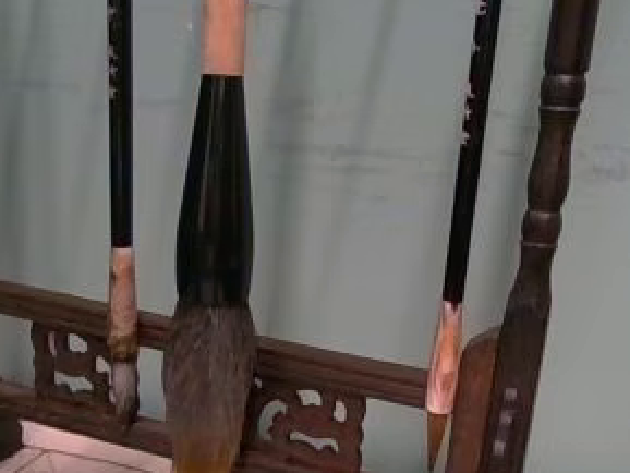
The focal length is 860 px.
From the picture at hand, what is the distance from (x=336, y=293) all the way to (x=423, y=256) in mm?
47

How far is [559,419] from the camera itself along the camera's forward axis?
0.391 metres

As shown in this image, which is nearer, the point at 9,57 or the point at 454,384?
the point at 454,384

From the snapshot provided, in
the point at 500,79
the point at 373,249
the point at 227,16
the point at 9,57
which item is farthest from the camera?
the point at 9,57

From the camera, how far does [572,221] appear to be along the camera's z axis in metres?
0.372

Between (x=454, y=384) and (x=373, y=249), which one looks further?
(x=373, y=249)

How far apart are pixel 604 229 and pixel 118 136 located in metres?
0.206

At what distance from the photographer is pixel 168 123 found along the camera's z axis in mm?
423

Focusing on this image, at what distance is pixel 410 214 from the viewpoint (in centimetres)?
39.4

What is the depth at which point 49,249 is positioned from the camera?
46.3 centimetres

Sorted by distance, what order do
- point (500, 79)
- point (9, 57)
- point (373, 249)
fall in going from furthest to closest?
point (9, 57), point (373, 249), point (500, 79)

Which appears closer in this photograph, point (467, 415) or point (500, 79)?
point (467, 415)

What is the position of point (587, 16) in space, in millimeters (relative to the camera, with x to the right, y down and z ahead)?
(75, -60, 243)

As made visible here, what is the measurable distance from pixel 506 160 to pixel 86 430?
0.689ft

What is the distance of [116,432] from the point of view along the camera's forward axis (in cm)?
33.8

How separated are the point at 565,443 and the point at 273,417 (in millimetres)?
157

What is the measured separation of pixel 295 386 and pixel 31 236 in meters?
0.220

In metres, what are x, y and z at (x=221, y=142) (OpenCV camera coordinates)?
(-0.029, -0.028, 0.273)

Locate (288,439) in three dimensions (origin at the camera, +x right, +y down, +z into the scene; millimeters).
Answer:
(-10, 76, 315)

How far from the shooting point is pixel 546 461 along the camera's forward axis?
0.397m

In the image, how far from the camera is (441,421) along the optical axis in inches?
10.84

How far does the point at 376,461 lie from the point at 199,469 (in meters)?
0.137

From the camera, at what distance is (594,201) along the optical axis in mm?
367
